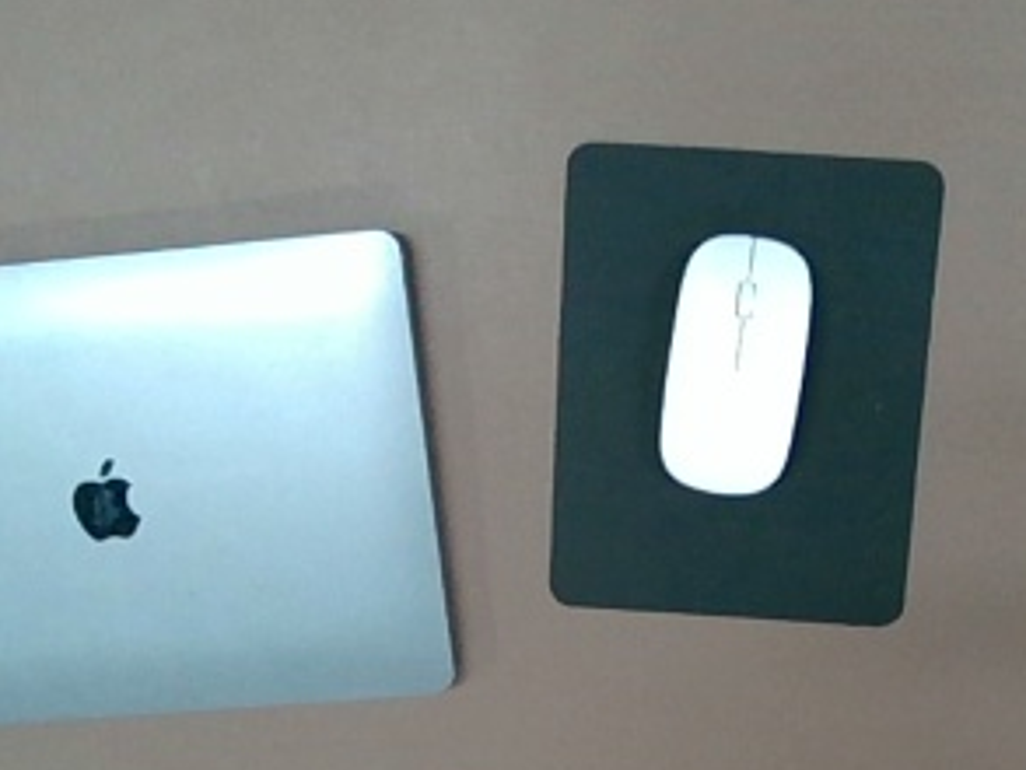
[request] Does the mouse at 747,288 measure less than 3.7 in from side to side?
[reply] yes
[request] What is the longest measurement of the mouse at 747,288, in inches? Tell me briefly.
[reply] Maybe 4.5 in.
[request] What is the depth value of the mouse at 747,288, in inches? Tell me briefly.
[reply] About 22.8 in.
